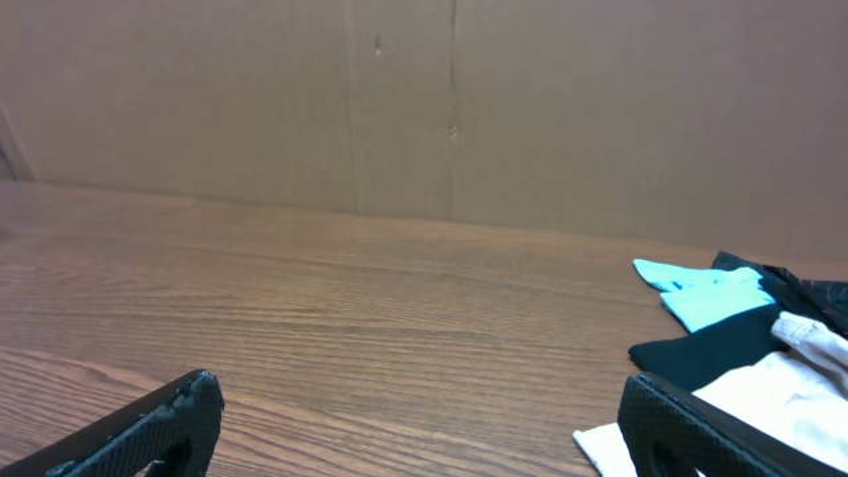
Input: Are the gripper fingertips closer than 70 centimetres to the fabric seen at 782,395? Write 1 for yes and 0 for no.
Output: 1
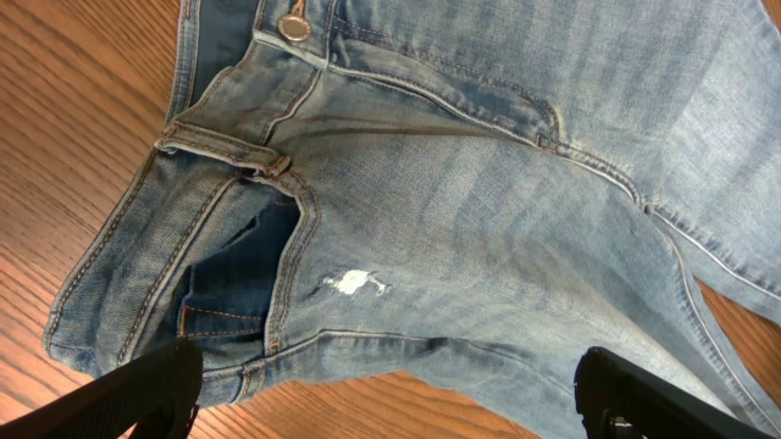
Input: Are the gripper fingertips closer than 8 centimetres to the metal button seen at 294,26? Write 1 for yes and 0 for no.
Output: 0
